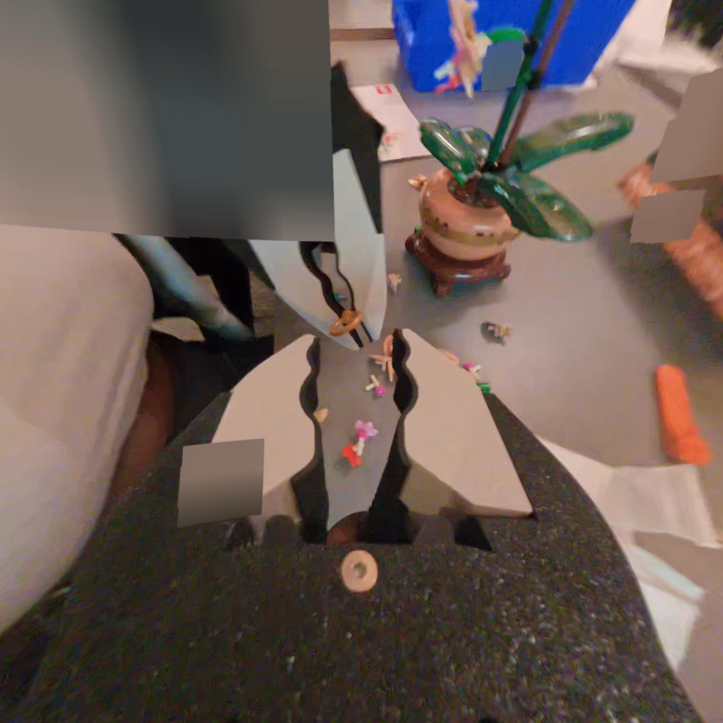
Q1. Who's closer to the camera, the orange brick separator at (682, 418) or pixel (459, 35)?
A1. pixel (459, 35)

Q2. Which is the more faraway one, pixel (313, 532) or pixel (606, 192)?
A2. pixel (606, 192)

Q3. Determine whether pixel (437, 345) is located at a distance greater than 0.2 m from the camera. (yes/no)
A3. yes

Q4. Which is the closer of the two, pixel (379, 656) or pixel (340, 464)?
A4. pixel (379, 656)

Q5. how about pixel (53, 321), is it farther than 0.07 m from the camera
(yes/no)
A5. yes

